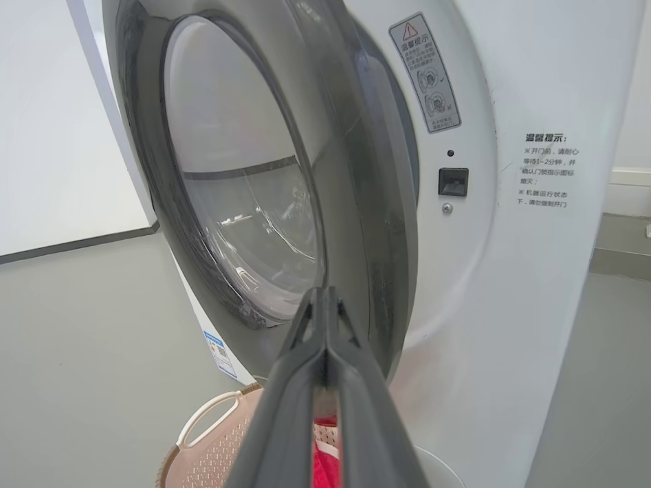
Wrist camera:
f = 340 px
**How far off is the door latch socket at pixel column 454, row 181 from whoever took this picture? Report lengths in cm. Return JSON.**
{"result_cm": 27.9}

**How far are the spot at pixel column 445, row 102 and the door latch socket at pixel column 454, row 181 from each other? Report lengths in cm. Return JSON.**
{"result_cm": 6.2}

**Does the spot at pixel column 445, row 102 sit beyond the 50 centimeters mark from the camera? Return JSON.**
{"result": false}

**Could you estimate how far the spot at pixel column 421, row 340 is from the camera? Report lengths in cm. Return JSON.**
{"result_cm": 35.2}

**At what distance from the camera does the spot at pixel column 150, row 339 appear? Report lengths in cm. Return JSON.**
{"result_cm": 91.3}

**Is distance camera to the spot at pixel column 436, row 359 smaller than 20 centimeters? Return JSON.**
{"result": false}

